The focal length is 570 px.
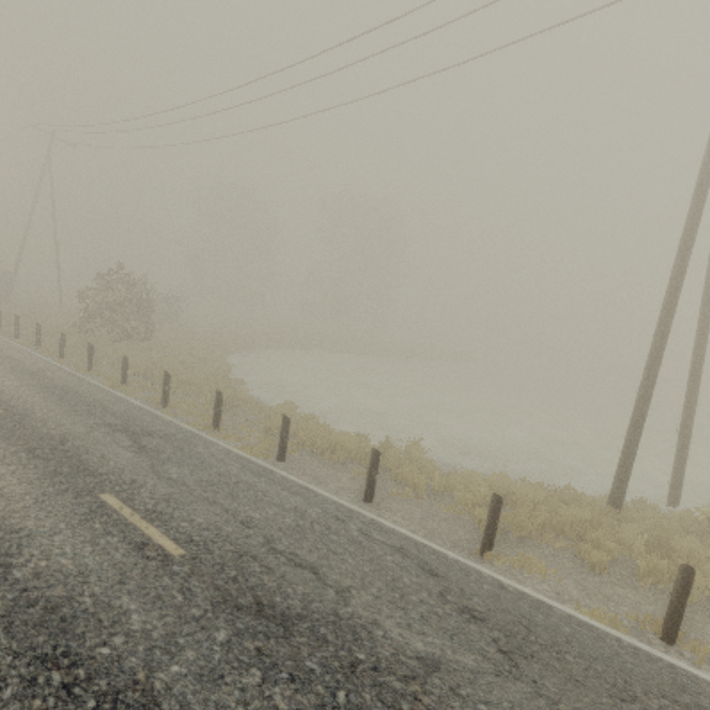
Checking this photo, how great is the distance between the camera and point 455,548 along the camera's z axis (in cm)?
891

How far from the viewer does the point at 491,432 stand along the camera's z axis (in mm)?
21512

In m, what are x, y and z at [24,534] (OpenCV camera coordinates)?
(-4.06, 2.21, 6.60)

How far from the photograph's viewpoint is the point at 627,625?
729cm

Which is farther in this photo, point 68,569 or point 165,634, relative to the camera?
point 68,569

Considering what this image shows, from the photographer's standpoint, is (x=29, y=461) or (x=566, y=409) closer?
(x=29, y=461)

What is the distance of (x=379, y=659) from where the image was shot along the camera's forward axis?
17.2 ft

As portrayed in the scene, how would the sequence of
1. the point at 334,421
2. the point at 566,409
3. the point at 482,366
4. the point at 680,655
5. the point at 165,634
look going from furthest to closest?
the point at 482,366 > the point at 566,409 > the point at 334,421 > the point at 680,655 > the point at 165,634

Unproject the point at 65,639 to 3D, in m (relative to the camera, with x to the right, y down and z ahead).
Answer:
(-2.63, 2.59, 4.81)

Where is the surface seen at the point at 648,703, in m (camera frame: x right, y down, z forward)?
(2.83, 3.39, 5.34)

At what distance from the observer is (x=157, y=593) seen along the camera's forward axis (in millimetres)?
5774

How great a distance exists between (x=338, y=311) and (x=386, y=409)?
34.3 m

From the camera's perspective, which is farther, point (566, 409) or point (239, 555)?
point (566, 409)

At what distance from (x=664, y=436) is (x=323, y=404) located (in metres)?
17.5

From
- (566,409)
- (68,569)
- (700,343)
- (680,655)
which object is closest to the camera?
(68,569)

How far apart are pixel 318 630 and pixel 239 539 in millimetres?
2210

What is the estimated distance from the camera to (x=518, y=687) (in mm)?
5189

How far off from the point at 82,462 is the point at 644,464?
59.9 ft

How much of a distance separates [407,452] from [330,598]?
26.3 ft
